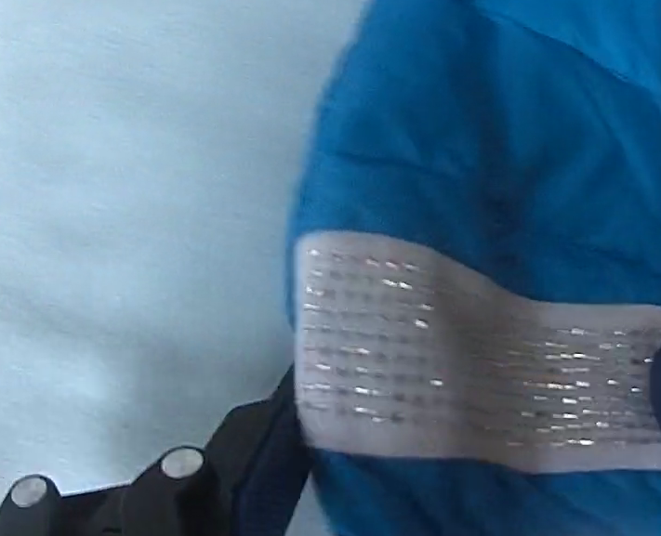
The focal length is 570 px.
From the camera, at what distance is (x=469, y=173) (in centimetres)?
11.8

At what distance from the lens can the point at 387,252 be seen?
104mm

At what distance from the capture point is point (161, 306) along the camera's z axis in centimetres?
12.8

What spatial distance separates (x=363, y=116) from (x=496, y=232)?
37 mm

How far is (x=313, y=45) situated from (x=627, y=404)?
0.421 ft

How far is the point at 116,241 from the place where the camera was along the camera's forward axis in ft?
0.438

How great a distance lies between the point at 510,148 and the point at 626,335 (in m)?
0.051

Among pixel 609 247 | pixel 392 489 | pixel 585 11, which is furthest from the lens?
pixel 585 11

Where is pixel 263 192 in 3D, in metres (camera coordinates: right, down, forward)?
(-0.017, -0.018, 0.142)

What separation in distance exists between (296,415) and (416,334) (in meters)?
0.026

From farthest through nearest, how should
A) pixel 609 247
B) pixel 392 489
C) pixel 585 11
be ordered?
pixel 585 11
pixel 609 247
pixel 392 489

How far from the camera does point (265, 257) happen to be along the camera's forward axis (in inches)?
5.32

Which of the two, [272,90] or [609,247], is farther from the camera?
[272,90]

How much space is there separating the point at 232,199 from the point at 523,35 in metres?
0.089

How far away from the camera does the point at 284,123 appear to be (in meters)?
0.150

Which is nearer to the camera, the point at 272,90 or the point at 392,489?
the point at 392,489

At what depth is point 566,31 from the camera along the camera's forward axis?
14.5 cm

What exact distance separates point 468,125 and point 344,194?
0.036 metres

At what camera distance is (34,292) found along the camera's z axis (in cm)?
12.6

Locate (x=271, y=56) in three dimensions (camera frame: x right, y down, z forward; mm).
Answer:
(-19, -60, 158)

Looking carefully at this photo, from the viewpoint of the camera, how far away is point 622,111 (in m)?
0.137

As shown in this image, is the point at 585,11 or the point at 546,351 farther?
the point at 585,11

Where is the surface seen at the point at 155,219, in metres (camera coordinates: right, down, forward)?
(-0.044, -0.011, 0.136)
